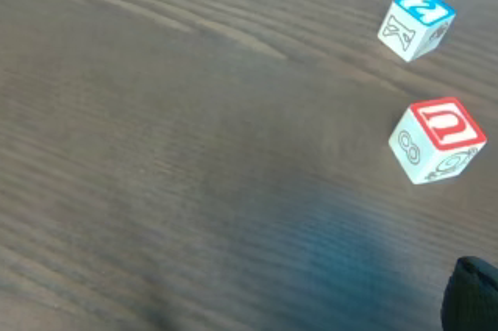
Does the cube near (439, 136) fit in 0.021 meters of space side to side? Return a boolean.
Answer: false
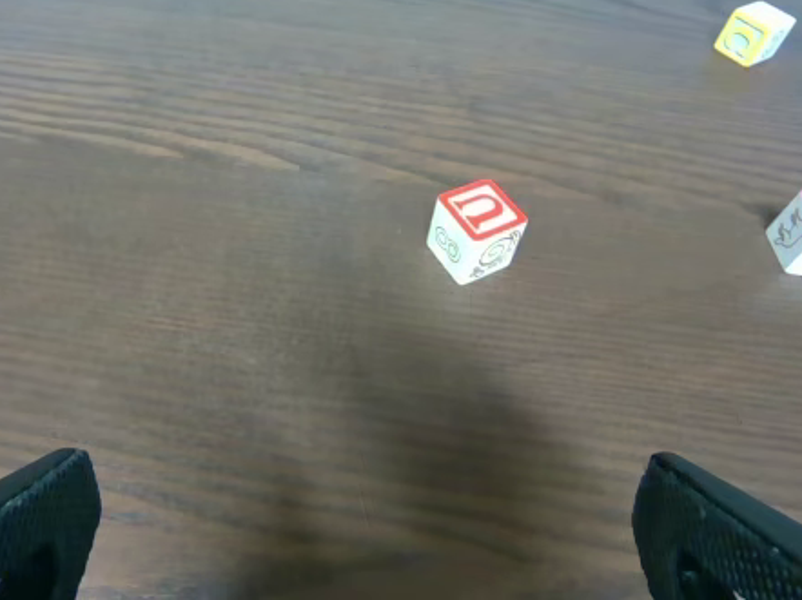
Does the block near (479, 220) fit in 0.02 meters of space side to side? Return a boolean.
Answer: false
